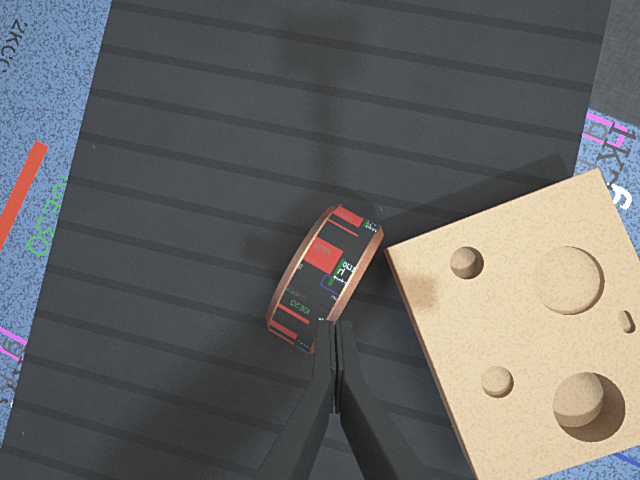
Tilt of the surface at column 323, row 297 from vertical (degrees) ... 81°
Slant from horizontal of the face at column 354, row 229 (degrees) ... 50°
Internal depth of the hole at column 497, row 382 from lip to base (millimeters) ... 6 mm
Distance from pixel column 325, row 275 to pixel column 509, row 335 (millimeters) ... 110 mm
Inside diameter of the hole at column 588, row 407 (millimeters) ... 37 mm
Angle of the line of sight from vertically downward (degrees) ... 7°
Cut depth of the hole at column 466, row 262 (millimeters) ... 15 mm
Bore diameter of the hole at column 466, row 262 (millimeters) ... 19 mm
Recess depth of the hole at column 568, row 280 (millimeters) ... 5 mm
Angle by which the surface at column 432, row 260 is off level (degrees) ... 0°
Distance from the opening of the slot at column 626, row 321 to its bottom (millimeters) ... 4 mm
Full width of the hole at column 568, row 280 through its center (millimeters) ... 38 mm
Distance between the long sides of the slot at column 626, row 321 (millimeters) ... 7 mm
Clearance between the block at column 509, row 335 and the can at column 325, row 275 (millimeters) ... 5 mm
